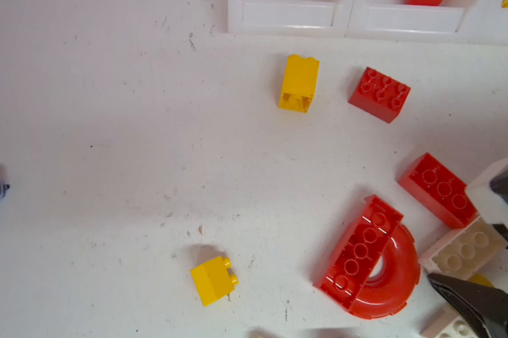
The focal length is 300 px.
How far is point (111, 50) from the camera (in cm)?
34.4
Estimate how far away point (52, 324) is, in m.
0.285
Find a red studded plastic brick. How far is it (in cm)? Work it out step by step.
Location: (379, 96)
Endpoints: (358, 84), (402, 106)
Apparent size = sqrt((402 - 358)^2 + (106 - 84)^2) = 49 px
Physical size ≈ 4.6 cm
Depth = focal length * physical size / apparent size = 300 * 4.6 / 49 = 28.2 cm
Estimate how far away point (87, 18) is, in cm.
35.4
